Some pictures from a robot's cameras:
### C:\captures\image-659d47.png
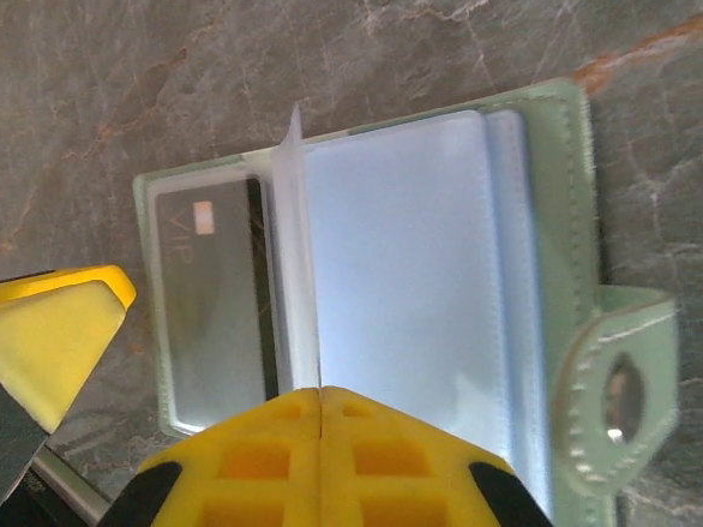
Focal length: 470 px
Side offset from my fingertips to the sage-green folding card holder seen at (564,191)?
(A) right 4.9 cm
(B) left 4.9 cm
(A)
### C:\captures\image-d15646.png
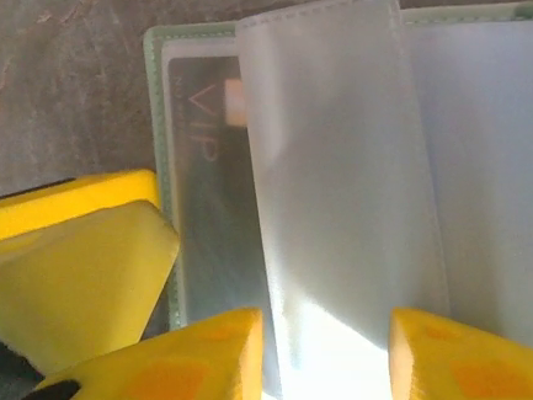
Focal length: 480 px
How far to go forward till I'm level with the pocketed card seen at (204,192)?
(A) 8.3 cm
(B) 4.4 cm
(B)
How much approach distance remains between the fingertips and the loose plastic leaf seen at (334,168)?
1.3 cm.
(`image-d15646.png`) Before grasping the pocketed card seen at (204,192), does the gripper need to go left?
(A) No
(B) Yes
(B)
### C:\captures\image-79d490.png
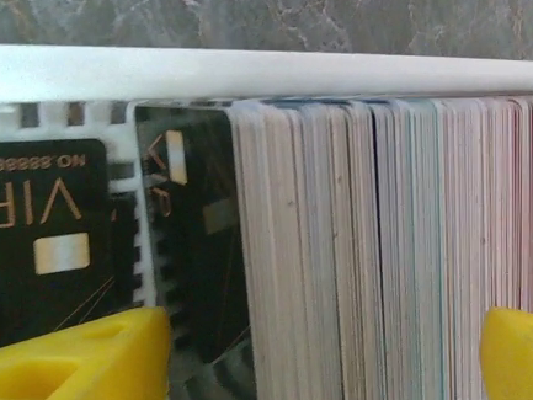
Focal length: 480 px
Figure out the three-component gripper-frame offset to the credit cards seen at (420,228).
Right 2.0 cm; up 1.3 cm; forward 1.6 cm.
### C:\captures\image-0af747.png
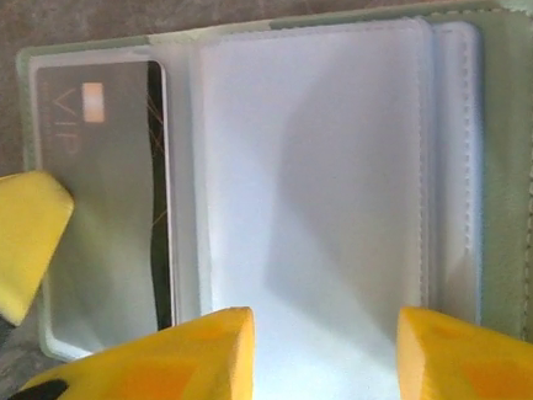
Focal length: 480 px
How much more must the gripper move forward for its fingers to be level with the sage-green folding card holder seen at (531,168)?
0.5 cm.
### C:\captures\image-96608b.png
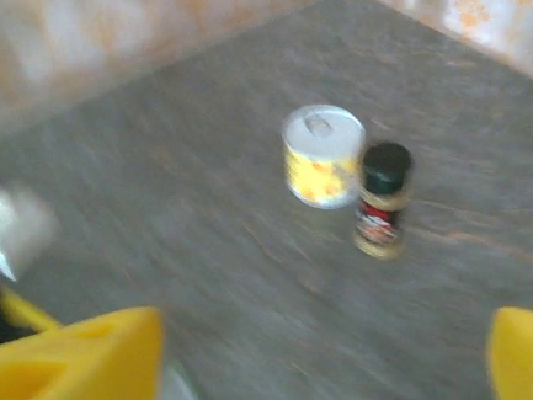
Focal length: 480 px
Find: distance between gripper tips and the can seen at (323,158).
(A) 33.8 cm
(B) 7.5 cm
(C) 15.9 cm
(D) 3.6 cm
(A)
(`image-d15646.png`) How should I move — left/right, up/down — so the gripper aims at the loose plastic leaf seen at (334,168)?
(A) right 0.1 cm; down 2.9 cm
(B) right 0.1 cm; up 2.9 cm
(B)
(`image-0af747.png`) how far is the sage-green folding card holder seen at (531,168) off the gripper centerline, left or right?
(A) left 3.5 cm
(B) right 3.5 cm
(B)
